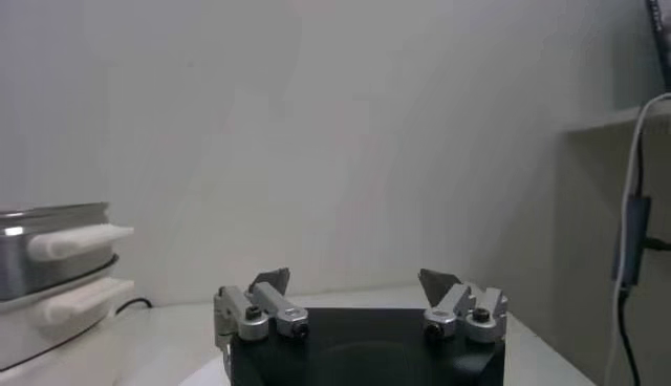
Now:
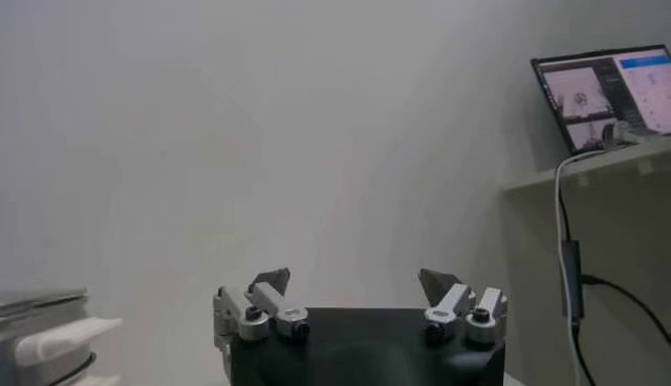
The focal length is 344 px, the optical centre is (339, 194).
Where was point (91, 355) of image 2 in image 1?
[114, 256]
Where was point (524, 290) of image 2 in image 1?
[571, 245]
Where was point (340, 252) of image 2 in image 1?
[369, 184]
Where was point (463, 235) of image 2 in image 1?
[510, 179]
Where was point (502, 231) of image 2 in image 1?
[557, 178]
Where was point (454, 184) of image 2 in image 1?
[508, 120]
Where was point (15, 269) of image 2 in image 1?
[62, 173]
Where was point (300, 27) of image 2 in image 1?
out of view
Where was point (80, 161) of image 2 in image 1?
[112, 70]
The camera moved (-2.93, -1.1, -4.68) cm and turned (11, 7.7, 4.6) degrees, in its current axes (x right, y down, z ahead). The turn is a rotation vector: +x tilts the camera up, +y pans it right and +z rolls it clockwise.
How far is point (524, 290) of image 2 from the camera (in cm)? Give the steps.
In image 1: (571, 245)
Lens distortion: small
Corrected for the turn = (571, 245) rotated by (-11, -7.7, -4.6) degrees = (522, 292)
Parallax in x = 522 - 524 = -2 px, too small to triangulate
Depth: about 76.1 cm
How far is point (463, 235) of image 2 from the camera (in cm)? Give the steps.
In image 1: (510, 179)
Lens distortion: small
Corrected for the turn = (510, 179) rotated by (-11, -7.7, -4.6) degrees = (457, 233)
Parallax in x = 457 - 463 = -6 px, too small to triangulate
Depth: about 75.8 cm
